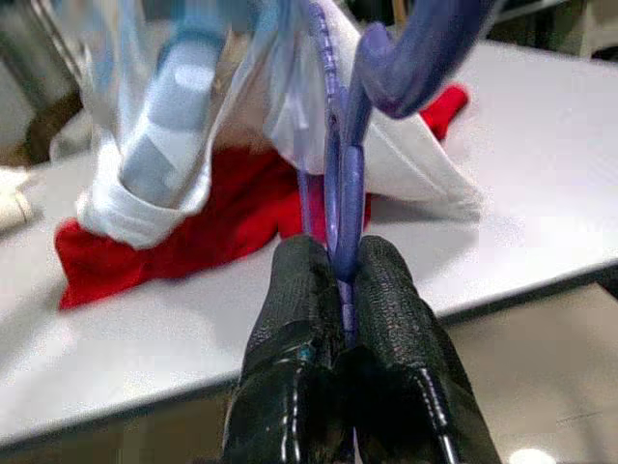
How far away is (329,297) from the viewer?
7.1 centimetres

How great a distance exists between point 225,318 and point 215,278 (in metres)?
0.050

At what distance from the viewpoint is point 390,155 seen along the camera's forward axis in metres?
0.261

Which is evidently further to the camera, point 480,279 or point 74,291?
point 74,291

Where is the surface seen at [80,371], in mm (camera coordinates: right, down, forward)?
(-164, 103, 281)

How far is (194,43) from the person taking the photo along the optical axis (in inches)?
9.63

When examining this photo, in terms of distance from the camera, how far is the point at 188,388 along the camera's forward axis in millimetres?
244

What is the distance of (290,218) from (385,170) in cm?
10.5

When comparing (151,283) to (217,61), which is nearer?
(217,61)

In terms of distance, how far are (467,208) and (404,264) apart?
0.816 feet

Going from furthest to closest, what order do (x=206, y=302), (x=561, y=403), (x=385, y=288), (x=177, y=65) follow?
(x=561, y=403) → (x=206, y=302) → (x=177, y=65) → (x=385, y=288)

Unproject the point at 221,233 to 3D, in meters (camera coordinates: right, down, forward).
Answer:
(-0.076, 0.004, 0.341)

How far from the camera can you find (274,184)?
366 millimetres

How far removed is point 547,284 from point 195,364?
8.97 inches

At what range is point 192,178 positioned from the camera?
0.906 ft

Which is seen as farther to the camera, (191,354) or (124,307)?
(124,307)

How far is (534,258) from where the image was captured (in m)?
0.255

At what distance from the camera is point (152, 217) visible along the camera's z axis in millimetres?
281

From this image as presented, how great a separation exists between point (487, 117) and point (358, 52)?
1.469 feet

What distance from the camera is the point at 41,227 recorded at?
1.786 ft

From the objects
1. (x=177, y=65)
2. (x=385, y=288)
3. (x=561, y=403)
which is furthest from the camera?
(x=561, y=403)

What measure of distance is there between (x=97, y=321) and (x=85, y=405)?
8.7cm

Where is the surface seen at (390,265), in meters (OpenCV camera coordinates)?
(0.016, 0.007, 0.077)
